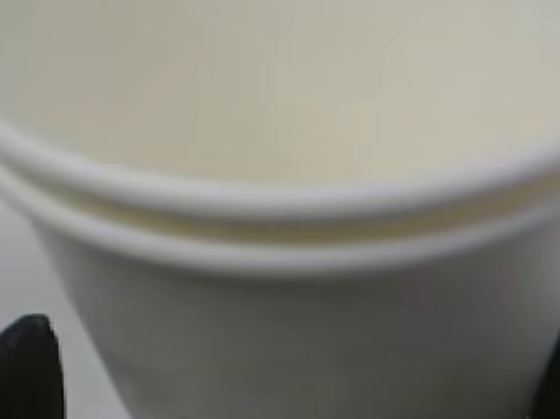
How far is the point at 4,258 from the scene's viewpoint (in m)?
0.185

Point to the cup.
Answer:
(317, 242)

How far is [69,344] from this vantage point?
168mm

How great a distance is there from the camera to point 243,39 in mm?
115

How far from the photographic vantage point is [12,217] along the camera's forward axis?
195 millimetres

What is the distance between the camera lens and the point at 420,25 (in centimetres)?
11.2

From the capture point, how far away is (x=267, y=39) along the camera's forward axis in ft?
0.378
